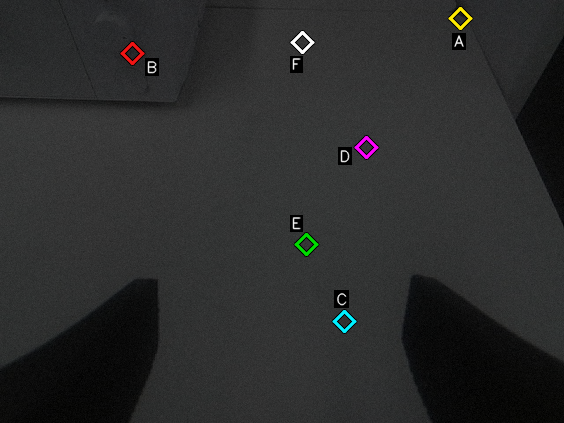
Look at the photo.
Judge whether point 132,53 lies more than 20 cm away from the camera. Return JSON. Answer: {"value": true}
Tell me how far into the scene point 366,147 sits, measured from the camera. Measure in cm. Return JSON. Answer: {"value_cm": 48.3}
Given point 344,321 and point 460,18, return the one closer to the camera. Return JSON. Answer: {"value": "point 344,321"}
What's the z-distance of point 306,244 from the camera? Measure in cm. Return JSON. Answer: {"value_cm": 39.7}
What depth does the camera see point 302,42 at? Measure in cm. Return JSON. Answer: {"value_cm": 61.6}
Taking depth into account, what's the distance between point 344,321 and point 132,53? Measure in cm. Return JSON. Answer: {"value_cm": 33.4}
